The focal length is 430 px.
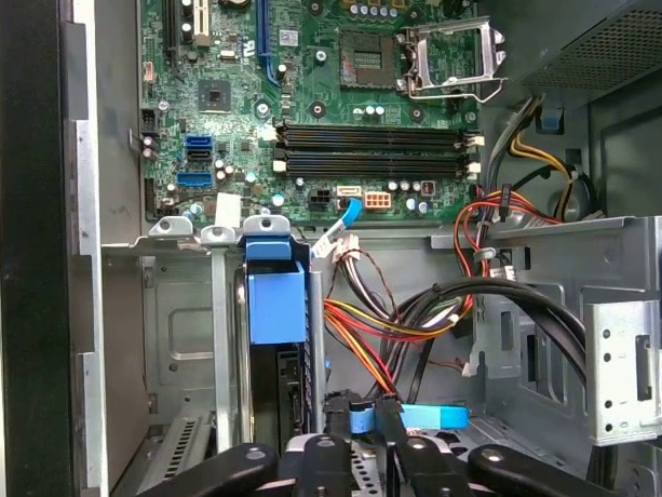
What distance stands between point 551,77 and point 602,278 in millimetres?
156

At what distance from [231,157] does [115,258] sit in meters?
0.11

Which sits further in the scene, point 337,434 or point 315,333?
point 315,333

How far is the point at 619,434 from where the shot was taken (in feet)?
0.59

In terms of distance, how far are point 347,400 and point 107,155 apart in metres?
0.18

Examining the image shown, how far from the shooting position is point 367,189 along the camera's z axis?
12.35 inches

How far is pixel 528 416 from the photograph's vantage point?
0.28 metres

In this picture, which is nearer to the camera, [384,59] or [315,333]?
[315,333]

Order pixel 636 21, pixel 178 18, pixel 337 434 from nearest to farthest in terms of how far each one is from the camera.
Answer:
pixel 337 434
pixel 636 21
pixel 178 18

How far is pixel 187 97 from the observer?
0.29m

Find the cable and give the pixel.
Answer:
(435, 416)

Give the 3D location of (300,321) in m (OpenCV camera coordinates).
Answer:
(-0.012, 0.028, 0.163)

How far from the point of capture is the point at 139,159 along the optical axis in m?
0.29

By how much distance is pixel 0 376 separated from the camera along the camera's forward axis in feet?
0.43

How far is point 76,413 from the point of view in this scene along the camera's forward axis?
13.5cm

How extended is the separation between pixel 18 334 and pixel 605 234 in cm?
25.2

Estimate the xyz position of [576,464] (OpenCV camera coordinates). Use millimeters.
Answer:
(140, 123, 237)

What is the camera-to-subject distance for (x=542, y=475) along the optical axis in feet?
0.32
